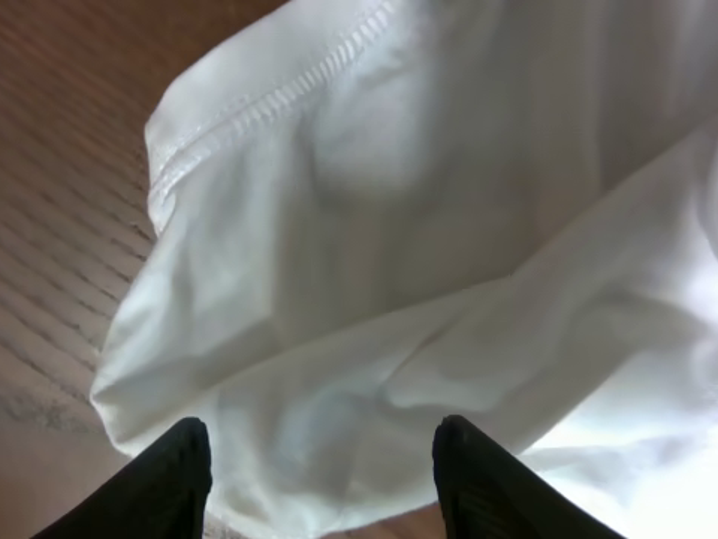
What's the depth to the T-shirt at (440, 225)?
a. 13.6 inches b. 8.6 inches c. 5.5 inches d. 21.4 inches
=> c.
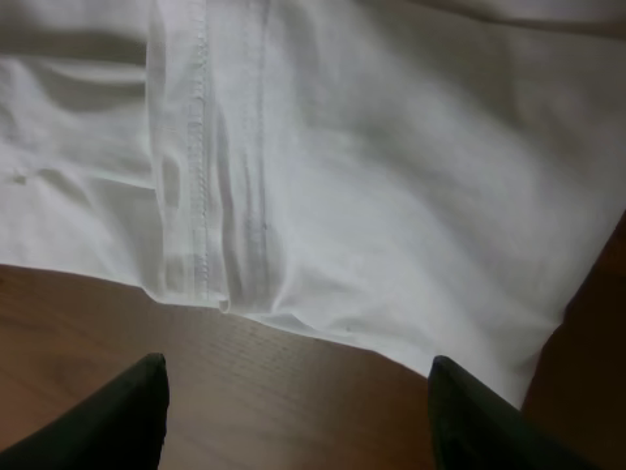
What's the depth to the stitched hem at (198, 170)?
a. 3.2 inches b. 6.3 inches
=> b.
